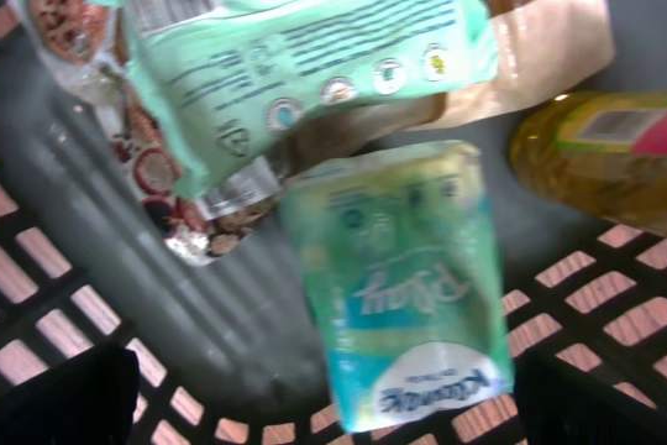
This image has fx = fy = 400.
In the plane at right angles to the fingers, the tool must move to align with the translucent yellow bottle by 106 mm right and 32 mm up.
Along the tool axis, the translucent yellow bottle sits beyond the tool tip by 70 mm.
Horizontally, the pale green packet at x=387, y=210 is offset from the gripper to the right.
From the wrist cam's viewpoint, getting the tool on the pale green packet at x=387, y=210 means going up.
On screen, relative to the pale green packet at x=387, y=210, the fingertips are lower.
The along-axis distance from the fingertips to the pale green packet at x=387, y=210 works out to 19 mm.
